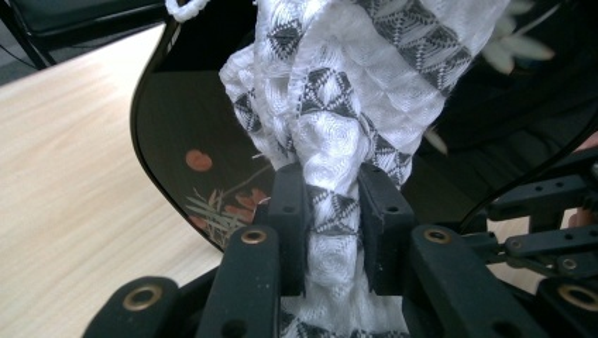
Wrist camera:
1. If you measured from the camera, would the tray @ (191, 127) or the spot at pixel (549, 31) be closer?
spot at pixel (549, 31)
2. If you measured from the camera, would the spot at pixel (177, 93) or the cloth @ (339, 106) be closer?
cloth @ (339, 106)
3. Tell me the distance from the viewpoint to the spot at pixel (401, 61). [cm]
8.6
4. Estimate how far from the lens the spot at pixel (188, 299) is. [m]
0.065
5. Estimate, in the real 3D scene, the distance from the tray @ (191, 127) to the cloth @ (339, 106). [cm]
8.9
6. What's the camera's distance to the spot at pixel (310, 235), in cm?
8.6
